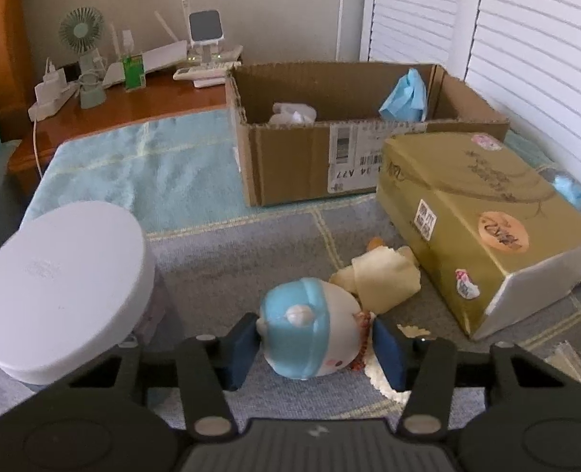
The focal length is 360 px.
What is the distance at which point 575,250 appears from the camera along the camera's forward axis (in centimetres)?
14.7

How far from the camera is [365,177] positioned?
0.261 meters

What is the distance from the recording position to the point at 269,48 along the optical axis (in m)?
0.859

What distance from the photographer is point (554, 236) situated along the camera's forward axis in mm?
153

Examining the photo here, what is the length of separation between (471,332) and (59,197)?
35.1 centimetres

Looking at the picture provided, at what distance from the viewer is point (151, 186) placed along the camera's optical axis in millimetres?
291

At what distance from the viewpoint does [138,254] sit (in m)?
0.138

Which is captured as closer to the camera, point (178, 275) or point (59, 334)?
point (59, 334)

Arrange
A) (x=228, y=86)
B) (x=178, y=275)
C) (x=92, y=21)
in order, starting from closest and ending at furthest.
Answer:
(x=178, y=275), (x=228, y=86), (x=92, y=21)

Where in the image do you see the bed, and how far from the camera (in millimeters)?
(226,250), 236 millimeters

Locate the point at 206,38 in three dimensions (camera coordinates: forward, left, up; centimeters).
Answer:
(60.6, 17.0, 38.3)

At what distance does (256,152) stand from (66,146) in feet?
0.952

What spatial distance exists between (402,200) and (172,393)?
180 mm

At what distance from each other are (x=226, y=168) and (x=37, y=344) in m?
0.228

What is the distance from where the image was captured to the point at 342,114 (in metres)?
0.359

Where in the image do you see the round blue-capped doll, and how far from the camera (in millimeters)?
[309,329], 137 millimeters

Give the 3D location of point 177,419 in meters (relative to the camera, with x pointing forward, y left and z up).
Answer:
(0.151, 0.057, -0.089)

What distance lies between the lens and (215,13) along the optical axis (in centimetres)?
59.9

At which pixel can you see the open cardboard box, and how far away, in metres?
(293, 164), 0.241 metres

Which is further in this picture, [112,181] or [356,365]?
[112,181]
